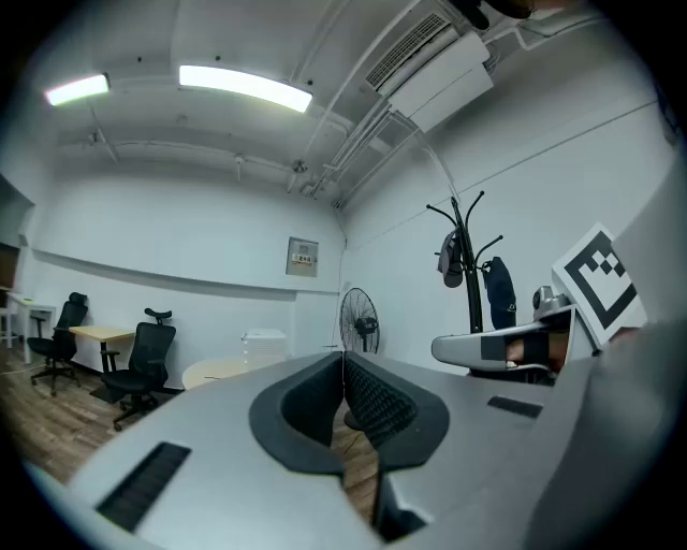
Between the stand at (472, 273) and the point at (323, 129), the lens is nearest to the stand at (472, 273).
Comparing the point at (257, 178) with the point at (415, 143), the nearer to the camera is the point at (415, 143).
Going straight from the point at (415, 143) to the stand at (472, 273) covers 1.92 m.
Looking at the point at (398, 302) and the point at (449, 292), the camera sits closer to the point at (449, 292).
